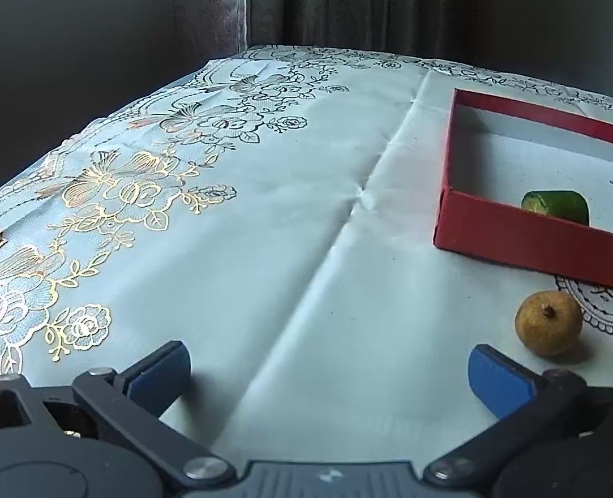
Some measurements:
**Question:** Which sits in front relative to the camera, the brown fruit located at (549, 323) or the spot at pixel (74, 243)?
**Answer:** brown fruit located at (549, 323)

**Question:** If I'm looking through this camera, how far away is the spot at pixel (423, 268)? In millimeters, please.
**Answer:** 198

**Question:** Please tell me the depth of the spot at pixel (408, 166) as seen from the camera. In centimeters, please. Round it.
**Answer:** 28

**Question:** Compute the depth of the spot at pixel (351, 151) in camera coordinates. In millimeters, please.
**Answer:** 298

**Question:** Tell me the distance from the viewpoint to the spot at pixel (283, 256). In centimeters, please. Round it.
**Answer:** 21

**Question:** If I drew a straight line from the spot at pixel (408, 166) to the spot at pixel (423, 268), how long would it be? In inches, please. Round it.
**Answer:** 4

